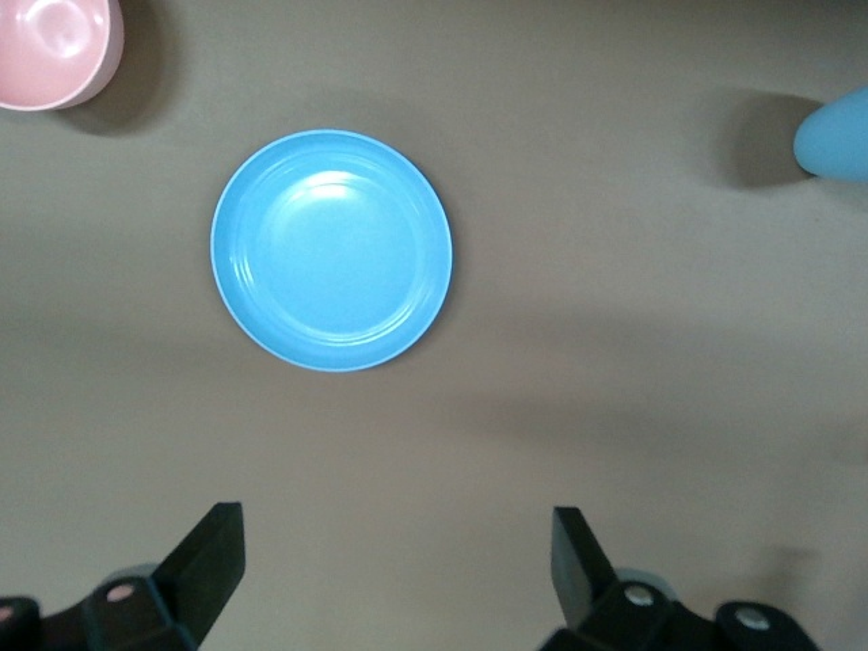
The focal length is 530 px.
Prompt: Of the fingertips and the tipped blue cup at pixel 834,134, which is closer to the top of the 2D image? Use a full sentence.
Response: The tipped blue cup at pixel 834,134 is nearer the top of the 2D image than the fingertips.

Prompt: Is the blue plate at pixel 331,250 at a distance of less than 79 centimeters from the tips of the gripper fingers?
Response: Yes

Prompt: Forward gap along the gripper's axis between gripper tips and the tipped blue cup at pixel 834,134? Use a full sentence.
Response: The forward offset of the tipped blue cup at pixel 834,134 from the gripper's fingertips along the tool axis is 24.3 centimeters.

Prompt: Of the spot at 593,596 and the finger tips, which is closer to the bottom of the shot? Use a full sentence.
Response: The spot at 593,596 is nearer the bottom of the shot than the finger tips.

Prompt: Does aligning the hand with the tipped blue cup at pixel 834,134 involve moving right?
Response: Yes

